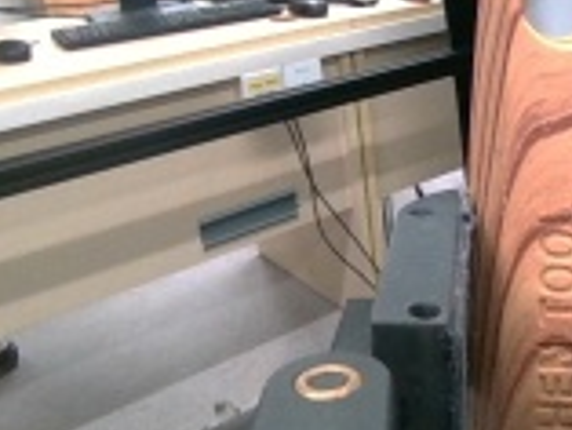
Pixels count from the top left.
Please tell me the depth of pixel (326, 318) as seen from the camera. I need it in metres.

Pixel (326, 318) sits about 2.0 metres away.

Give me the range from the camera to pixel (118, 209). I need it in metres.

1.5 metres.

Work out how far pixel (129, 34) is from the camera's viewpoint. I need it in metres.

1.6 metres or so.

